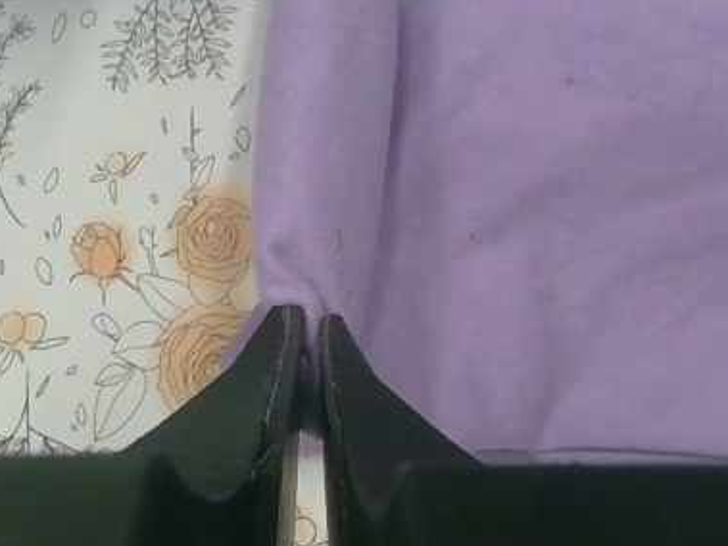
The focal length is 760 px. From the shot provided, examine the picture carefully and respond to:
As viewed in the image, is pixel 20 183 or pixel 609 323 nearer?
pixel 609 323

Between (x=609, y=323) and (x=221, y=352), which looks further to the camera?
(x=221, y=352)

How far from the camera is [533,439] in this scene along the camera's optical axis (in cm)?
20.6

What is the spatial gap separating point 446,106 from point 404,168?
2.2 centimetres

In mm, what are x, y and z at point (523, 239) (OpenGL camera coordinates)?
(44, 10, -215)

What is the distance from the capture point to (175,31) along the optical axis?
250 mm

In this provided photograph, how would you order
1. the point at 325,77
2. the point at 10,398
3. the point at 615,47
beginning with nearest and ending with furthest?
the point at 325,77 < the point at 615,47 < the point at 10,398

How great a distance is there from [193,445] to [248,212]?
0.532ft

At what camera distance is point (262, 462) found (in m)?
0.08

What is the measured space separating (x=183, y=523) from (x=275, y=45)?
176mm

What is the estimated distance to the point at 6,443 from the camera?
0.770ft

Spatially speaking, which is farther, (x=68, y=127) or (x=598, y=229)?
(x=68, y=127)

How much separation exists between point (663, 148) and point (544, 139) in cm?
3.2

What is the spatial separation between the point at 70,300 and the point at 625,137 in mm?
176

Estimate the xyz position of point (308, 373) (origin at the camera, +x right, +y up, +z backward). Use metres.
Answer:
(-0.008, -0.014, -0.108)

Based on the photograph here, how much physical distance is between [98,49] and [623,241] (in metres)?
0.18

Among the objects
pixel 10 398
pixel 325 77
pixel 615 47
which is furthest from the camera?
pixel 10 398

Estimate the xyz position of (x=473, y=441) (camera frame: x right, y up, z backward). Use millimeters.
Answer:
(29, -45, -206)

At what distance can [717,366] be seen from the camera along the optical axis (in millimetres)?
205

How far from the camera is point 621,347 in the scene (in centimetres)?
20.8

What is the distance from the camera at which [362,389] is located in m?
0.10

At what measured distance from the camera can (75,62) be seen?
252mm

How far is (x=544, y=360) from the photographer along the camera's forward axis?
0.21 meters
